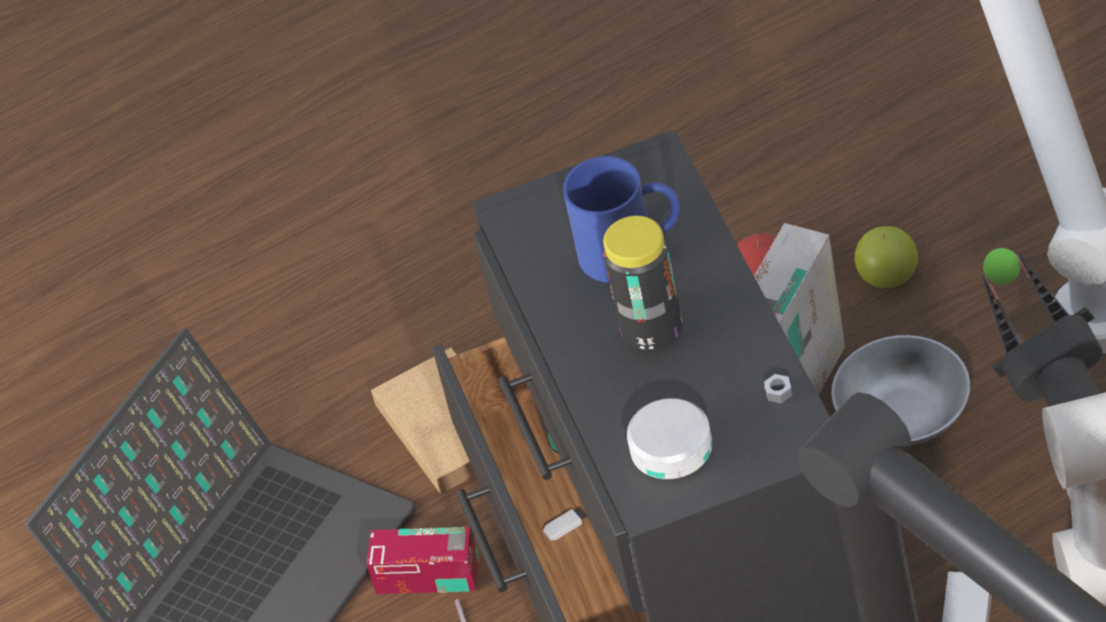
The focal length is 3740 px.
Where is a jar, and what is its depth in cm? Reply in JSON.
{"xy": [642, 282], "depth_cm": 387.8}
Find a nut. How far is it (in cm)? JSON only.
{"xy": [778, 383], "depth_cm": 390.2}
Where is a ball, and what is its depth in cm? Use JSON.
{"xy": [1001, 266], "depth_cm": 436.5}
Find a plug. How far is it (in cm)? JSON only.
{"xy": [564, 523], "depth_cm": 421.5}
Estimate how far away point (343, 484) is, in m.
4.527
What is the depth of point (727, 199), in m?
4.751
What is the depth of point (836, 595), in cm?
399.4
